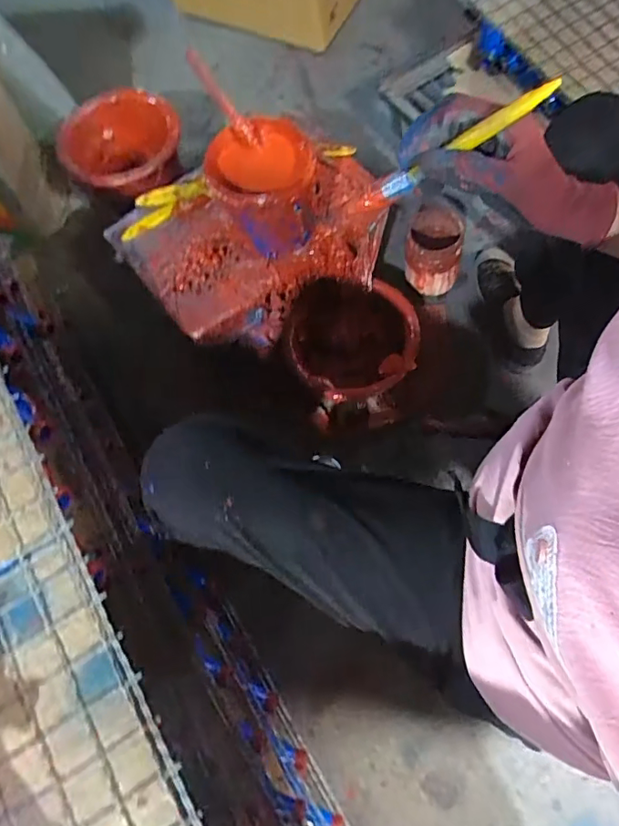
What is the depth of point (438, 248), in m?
0.900
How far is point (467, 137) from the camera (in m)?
0.385
